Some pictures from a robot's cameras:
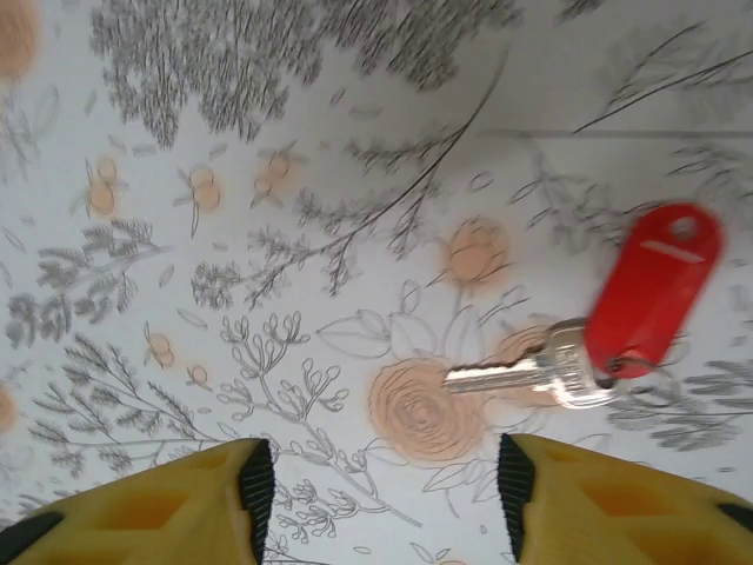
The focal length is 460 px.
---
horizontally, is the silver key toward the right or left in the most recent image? Right
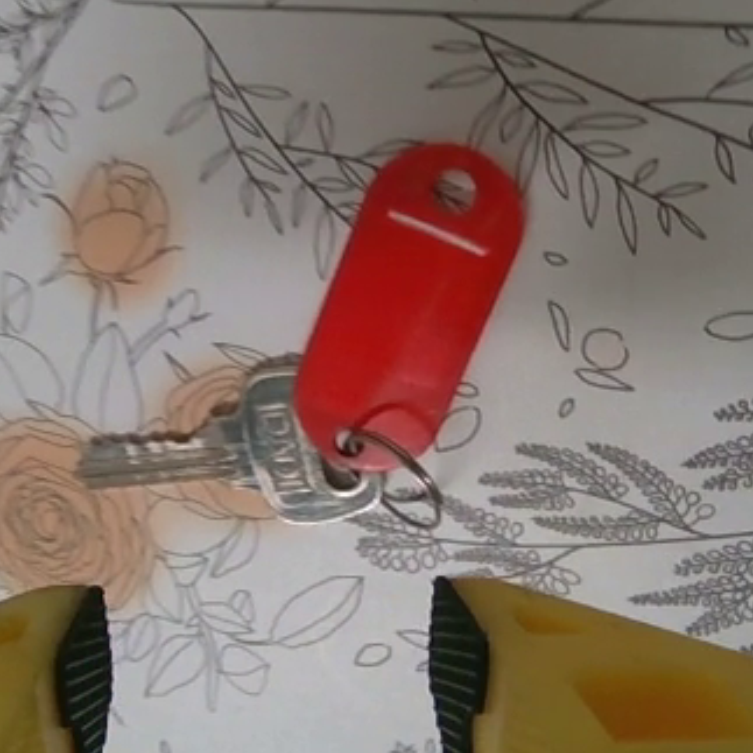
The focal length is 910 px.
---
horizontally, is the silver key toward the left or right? Left
